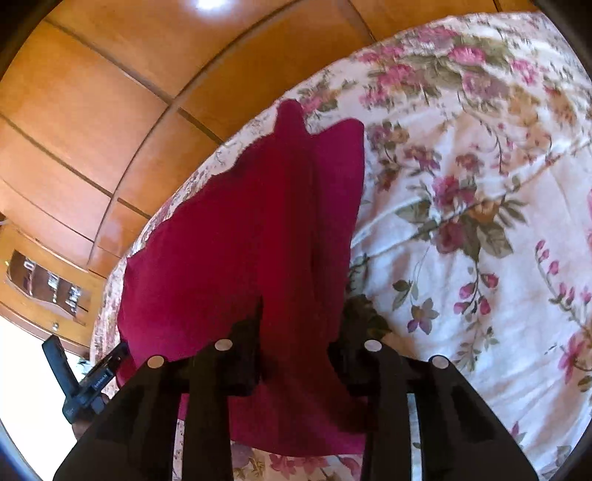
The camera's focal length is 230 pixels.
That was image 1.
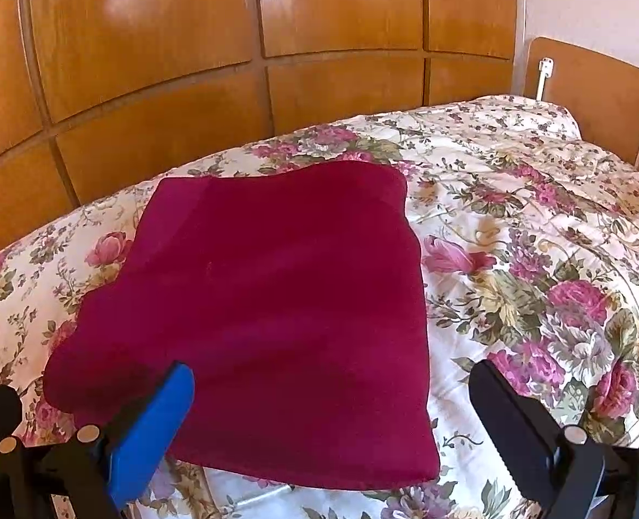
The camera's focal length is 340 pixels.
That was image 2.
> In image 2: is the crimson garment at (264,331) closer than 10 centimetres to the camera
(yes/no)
No.
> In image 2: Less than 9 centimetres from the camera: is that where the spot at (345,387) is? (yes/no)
No.
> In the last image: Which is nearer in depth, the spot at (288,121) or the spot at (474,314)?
The spot at (474,314).
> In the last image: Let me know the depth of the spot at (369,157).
The spot at (369,157) sits about 47.5 centimetres away.
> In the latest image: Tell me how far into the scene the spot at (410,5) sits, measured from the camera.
57.6 centimetres, roughly.
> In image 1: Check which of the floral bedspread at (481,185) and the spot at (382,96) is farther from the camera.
The farther one is the spot at (382,96).
